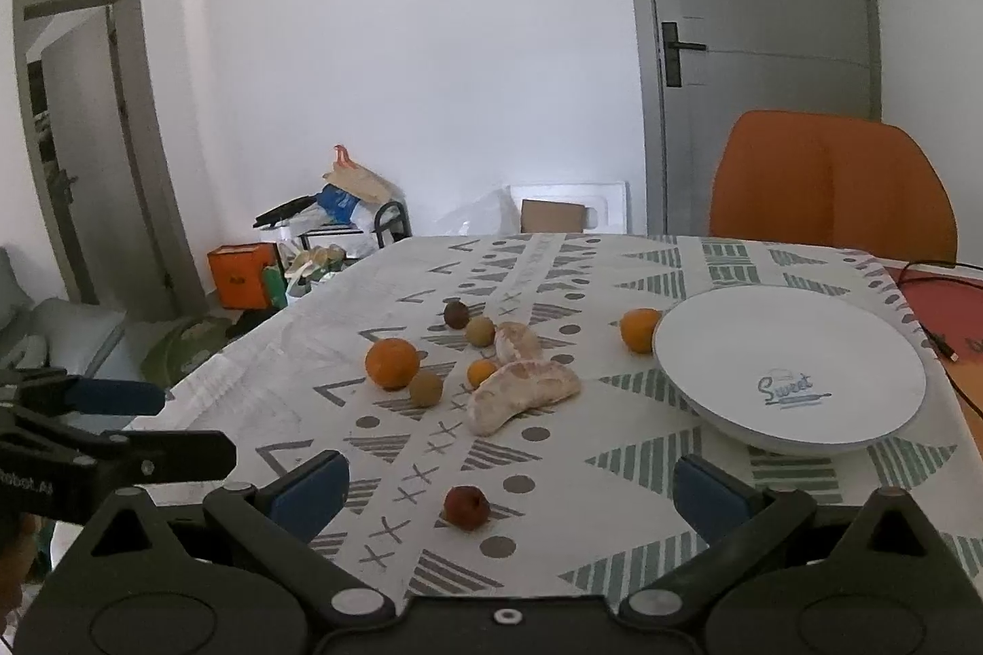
Width across the small red fruit located at (467,506), please. Answer in mm.
27 millimeters
Okay, the plate located at (833,321) versus the small red fruit located at (467,506): which one's closer to the camera?
the small red fruit
